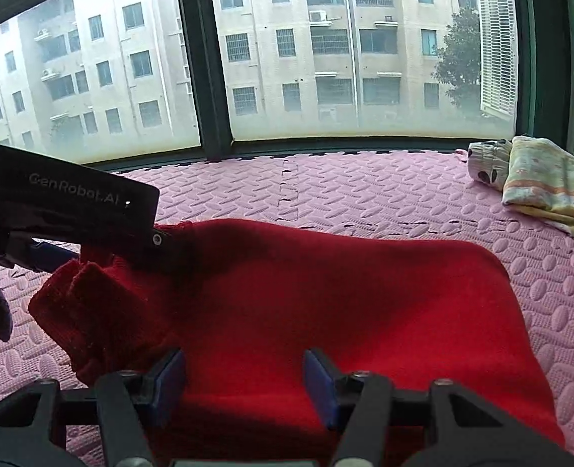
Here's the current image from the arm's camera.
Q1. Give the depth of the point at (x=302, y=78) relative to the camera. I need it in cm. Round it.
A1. 62 centimetres

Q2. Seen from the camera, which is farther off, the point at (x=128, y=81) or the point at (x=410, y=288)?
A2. the point at (x=128, y=81)

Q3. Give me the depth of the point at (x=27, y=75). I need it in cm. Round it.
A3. 61 centimetres

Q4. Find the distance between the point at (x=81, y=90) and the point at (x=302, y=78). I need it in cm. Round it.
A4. 43 centimetres

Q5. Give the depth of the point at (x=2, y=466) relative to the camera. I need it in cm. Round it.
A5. 4 centimetres

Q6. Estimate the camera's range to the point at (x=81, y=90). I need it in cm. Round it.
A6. 63 centimetres

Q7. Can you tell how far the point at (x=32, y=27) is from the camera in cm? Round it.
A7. 56 centimetres

